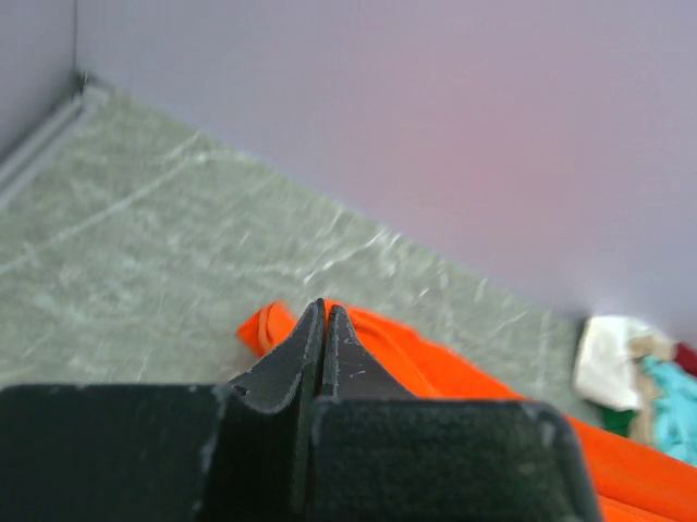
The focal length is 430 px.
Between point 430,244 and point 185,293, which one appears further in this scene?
point 430,244

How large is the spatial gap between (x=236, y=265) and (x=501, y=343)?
1.406ft

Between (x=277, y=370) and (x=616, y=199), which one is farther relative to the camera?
(x=616, y=199)

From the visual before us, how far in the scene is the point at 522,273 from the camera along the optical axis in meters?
0.717

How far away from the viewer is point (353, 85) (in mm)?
512

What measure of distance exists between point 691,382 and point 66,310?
90.7 centimetres

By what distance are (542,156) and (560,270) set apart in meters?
0.238

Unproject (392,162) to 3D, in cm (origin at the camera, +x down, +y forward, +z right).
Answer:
(-14.0, 58.8, 6.3)

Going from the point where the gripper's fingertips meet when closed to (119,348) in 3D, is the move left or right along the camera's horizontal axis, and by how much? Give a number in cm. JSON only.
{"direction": "left", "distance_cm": 21.4}

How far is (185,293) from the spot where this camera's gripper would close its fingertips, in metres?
0.361

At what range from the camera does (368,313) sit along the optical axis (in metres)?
0.561

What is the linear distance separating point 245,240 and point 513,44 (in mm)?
377

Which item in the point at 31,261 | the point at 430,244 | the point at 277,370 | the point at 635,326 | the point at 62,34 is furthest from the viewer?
the point at 635,326

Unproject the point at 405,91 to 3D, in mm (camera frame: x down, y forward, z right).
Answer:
(-205, 507, 70)

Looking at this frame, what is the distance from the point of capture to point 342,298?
567mm

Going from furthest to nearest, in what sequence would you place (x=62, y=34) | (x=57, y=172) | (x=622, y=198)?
(x=622, y=198), (x=62, y=34), (x=57, y=172)

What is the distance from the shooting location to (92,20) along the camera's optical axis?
1.654ft

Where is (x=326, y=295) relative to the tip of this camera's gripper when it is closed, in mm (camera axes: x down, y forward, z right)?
(23, 408, -21)

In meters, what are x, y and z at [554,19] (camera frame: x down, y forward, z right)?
(-0.244, 0.420, 0.207)

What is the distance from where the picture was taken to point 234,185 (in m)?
0.574

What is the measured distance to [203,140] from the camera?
58.4 cm

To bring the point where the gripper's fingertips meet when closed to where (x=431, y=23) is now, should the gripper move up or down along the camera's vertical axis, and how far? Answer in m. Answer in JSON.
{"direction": "up", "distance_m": 0.270}

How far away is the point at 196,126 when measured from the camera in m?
0.592

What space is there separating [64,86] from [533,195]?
0.640 m

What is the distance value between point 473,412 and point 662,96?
1.886 ft

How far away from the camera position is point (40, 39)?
460mm

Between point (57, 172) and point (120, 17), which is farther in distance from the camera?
point (120, 17)
